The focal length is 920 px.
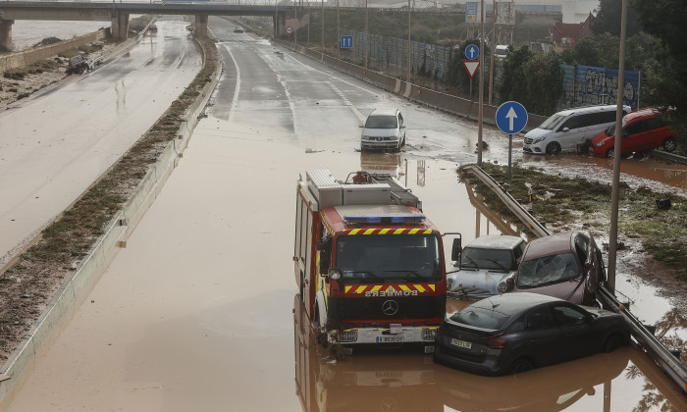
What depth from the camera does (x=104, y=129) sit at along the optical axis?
151ft

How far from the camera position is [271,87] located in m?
65.3

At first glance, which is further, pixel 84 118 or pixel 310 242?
pixel 84 118

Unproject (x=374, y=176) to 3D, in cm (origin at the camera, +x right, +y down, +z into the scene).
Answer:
(63, -61, 1859)

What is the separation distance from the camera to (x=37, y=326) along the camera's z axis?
16.0 metres

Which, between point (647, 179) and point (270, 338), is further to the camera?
point (647, 179)

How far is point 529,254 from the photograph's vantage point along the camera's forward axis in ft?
58.6

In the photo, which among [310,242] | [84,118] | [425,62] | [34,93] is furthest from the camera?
[425,62]

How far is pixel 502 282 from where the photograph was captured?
1791 cm

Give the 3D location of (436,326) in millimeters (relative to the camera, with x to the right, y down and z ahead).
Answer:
(1472, 1908, 14539)

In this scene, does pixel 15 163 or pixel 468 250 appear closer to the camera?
pixel 468 250

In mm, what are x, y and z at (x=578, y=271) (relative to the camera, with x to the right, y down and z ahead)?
(4407, 1224, 17172)

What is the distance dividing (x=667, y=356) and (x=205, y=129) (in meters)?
33.8

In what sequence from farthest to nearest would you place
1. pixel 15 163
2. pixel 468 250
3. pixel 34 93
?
pixel 34 93 > pixel 15 163 > pixel 468 250

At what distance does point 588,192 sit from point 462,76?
34891 mm

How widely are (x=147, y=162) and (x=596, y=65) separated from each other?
3688 centimetres

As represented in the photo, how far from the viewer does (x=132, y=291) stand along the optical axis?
765 inches

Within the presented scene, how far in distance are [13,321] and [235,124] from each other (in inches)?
1221

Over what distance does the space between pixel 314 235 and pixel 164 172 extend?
736 inches

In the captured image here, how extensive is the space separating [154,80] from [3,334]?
59.5 metres

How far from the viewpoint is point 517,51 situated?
5266 centimetres

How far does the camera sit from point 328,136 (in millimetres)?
43062

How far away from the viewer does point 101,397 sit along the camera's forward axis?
13625mm
